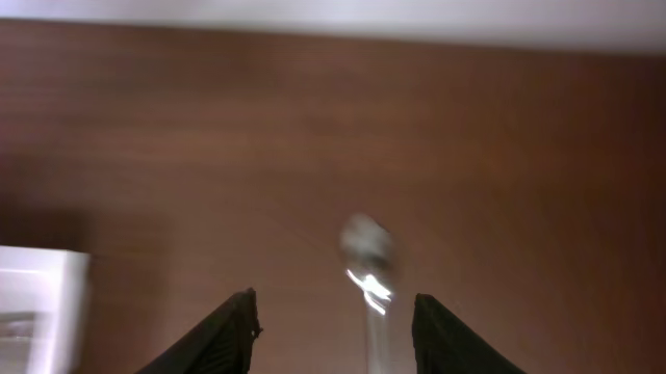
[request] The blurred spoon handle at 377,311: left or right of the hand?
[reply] Right.
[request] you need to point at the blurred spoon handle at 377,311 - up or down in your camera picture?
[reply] Down, toward the blurred spoon handle at 377,311.
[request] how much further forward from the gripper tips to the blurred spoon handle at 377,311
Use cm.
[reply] Close to 15.9cm.
